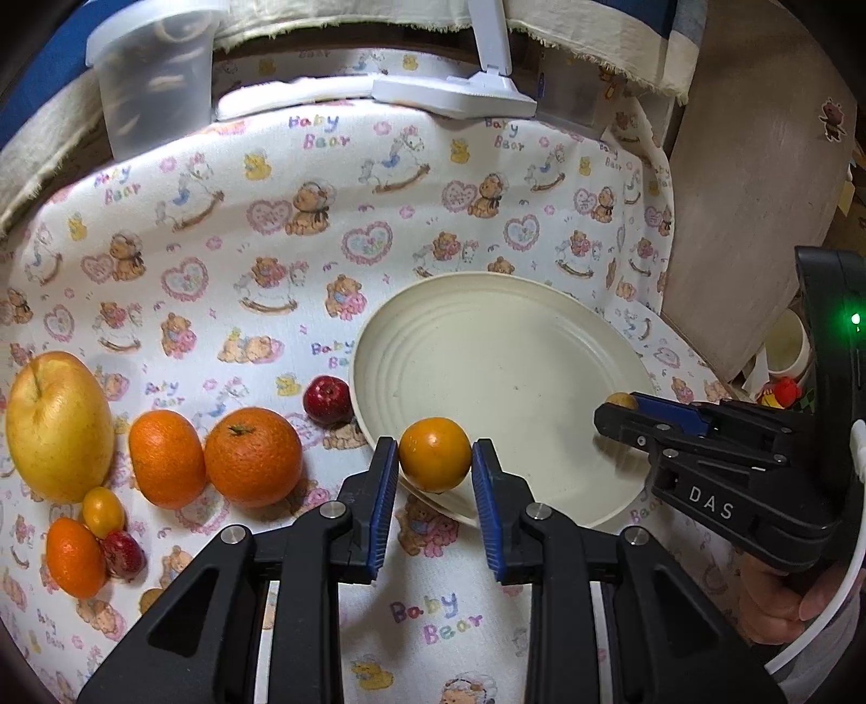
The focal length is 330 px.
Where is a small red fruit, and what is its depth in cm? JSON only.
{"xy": [326, 399], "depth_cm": 17.0}
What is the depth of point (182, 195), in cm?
13.6
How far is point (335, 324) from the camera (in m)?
0.232
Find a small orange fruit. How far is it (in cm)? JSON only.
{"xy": [434, 454], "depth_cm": 11.1}
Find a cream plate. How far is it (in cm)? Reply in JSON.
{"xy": [503, 346], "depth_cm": 22.8}
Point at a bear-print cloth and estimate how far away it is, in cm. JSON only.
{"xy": [260, 228], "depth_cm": 17.8}
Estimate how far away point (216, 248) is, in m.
0.171
